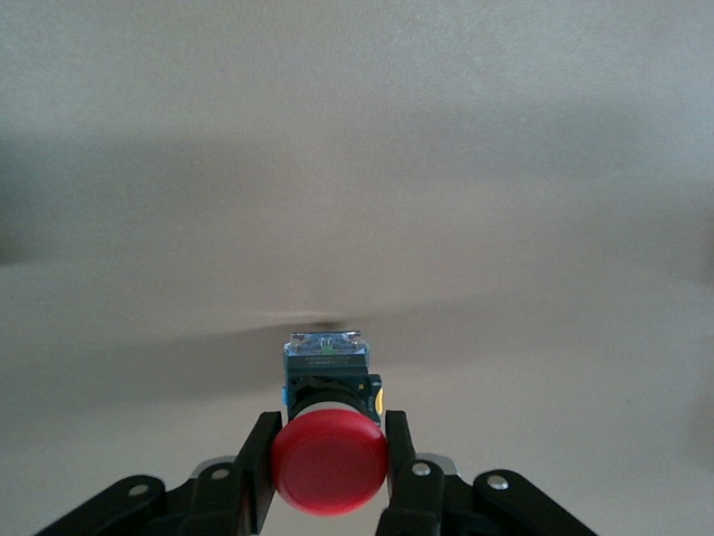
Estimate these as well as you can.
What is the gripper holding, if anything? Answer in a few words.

A red push-button switch

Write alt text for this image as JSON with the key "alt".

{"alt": "Black robot gripper with a round red push-button switch between its fingers over a plain grey surface"}

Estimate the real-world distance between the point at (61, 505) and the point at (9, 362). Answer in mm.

92 mm

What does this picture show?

A black two-fingered gripper has a red push button with a dark switch body between its fingers, above a plain grey surface.

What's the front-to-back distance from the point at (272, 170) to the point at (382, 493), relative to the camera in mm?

82 mm

